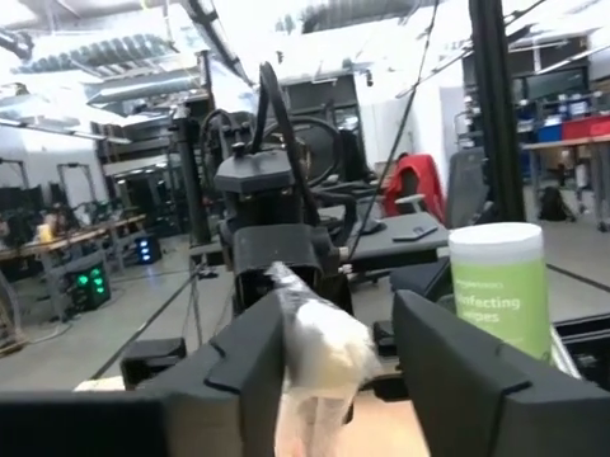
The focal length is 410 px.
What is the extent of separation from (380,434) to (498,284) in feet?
0.748

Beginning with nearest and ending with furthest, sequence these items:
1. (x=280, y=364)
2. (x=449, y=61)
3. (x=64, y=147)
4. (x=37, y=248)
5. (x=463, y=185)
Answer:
(x=280, y=364)
(x=463, y=185)
(x=37, y=248)
(x=449, y=61)
(x=64, y=147)

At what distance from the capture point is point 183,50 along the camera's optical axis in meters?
4.421

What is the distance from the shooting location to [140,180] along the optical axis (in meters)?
6.051

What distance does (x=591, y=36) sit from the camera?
17.785ft

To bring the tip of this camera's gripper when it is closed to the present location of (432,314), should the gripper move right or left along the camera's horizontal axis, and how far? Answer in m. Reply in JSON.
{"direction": "right", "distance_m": 0.018}

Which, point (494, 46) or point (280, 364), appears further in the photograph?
point (494, 46)

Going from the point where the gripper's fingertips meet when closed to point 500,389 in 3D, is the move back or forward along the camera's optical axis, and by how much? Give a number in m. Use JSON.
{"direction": "back", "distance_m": 0.050}

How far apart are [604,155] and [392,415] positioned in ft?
16.267

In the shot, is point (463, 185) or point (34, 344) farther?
point (34, 344)

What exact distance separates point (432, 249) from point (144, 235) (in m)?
5.658

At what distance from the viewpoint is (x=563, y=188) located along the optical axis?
217.65 inches

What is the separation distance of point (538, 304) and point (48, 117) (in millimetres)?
6587

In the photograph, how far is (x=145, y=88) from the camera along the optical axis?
557.8 cm

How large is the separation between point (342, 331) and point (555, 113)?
260.62 inches

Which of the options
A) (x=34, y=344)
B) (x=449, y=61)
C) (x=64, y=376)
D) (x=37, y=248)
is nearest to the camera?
(x=64, y=376)

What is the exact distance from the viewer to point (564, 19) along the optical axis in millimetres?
5273

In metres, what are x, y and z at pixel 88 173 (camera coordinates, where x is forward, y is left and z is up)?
(5.840, 3.105, 0.791)

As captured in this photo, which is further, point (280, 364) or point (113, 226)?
point (113, 226)

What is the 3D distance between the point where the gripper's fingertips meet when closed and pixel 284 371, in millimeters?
23

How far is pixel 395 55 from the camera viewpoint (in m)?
5.763

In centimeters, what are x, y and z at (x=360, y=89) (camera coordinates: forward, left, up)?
(584.8, -77.9, 196.9)

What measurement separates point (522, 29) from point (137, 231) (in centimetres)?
595.7

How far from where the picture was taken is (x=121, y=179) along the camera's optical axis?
600.5cm

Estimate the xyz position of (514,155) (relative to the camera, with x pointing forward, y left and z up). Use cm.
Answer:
(55.5, -28.1, 9.8)

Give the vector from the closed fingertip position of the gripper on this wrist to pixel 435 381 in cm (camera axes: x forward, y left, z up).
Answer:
(-2.9, -1.6, -1.0)

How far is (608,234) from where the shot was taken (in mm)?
4356
